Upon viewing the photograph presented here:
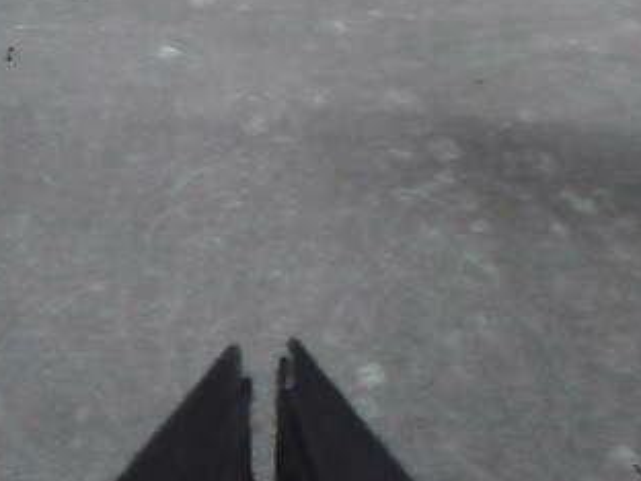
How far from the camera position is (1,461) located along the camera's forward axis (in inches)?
10.13

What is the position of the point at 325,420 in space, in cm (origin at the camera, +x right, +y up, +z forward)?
(0.0, -2.0, 10.6)

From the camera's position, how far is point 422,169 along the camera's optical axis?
409mm

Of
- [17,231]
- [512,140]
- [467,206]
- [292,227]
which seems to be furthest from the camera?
[512,140]

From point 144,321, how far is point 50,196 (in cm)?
8.2

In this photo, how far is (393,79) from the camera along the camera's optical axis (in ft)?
1.568

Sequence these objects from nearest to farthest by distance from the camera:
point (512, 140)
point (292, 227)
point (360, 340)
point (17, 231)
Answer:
point (360, 340)
point (17, 231)
point (292, 227)
point (512, 140)

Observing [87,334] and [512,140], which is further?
[512,140]

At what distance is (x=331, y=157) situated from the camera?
1.340 feet

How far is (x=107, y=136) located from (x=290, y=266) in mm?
113

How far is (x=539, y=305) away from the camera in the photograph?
1.125 ft

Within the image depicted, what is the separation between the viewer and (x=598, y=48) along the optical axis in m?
0.542

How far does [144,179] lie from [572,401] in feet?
0.597

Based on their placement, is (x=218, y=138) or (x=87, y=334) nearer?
(x=87, y=334)

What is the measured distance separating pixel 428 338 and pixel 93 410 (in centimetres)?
11.3

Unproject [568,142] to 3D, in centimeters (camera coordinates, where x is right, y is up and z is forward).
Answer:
(11.6, 4.6, 44.5)

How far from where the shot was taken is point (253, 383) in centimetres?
11.6

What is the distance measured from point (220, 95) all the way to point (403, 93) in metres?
0.093

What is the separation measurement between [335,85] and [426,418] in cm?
21.8

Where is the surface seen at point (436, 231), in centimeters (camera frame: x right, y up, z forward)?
(4.6, 0.4, 37.2)

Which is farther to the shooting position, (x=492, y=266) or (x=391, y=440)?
(x=492, y=266)

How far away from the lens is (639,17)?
0.587 metres

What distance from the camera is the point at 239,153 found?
0.402 m
